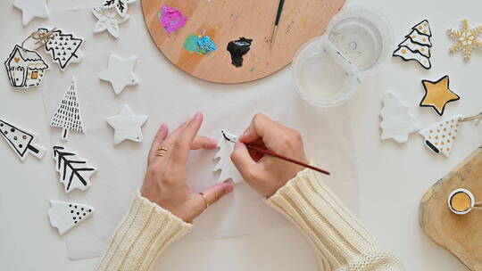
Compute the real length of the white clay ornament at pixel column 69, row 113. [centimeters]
10.1 cm
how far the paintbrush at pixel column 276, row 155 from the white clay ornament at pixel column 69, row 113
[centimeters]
33.3 cm
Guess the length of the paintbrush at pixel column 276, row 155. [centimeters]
16.9 cm
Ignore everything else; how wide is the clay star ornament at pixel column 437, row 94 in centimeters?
5.4 cm
